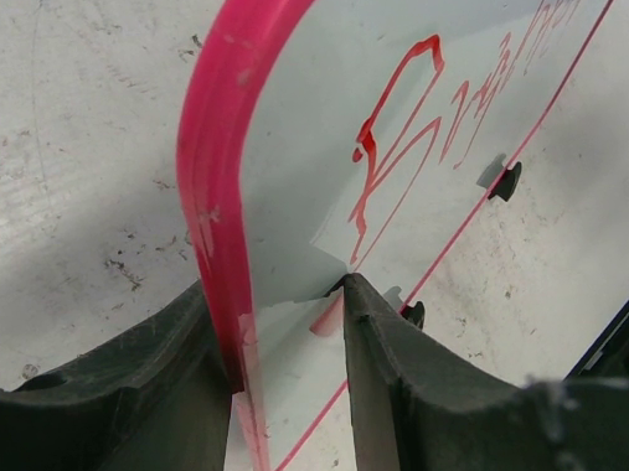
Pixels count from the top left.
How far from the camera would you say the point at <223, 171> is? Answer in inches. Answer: 2.9in.
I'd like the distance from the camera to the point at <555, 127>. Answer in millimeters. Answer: 475mm.
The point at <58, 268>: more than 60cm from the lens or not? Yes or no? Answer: No.
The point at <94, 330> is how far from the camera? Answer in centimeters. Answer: 25.7cm.
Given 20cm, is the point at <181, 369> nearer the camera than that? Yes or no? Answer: Yes.
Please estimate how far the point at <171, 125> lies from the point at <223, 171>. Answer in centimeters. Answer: 22.6cm.
